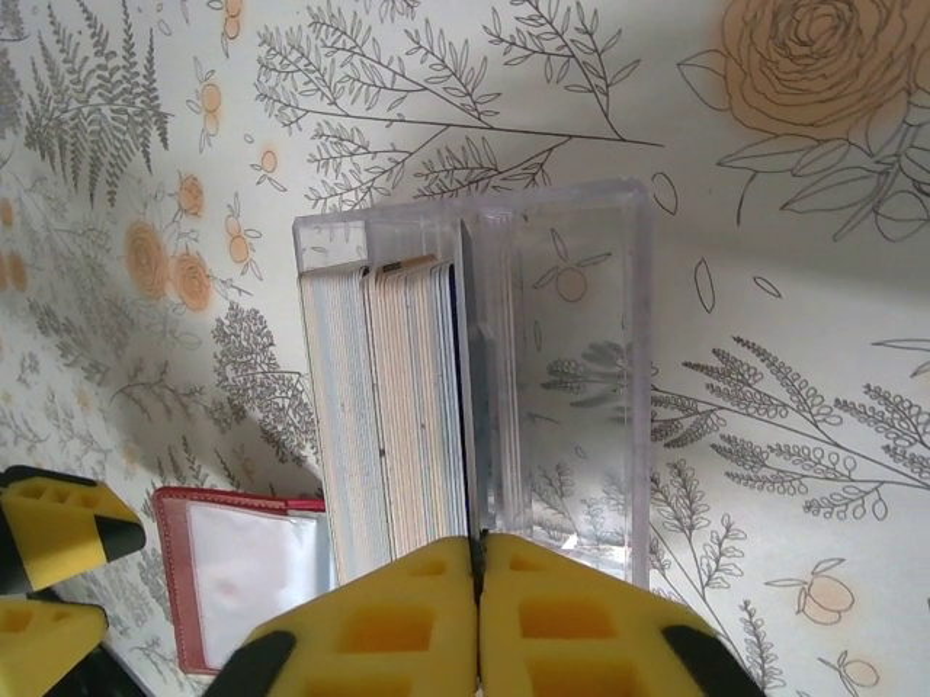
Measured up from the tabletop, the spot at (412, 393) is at 68 mm.
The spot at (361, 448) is 68 mm above the tabletop.
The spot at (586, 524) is 0 mm above the tabletop.
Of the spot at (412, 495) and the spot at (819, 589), the spot at (819, 589) is lower.
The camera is 146 mm above the tabletop.
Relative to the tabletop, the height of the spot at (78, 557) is 55 mm.
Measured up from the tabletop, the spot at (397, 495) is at 68 mm.
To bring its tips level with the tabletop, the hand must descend 78 mm.
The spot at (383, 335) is 68 mm above the tabletop.
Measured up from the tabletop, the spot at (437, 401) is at 67 mm.
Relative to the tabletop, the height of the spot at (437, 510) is 69 mm.
